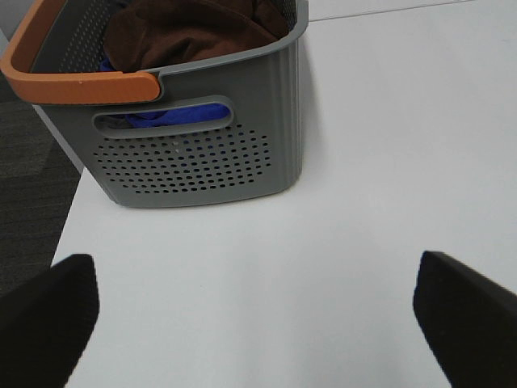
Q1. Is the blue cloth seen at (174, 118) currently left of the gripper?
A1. yes

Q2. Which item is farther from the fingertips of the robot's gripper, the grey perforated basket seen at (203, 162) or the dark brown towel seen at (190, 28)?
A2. the dark brown towel

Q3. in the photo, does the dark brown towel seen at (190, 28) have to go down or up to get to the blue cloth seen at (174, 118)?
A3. down

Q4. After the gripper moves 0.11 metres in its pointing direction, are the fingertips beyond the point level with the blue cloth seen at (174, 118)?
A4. no

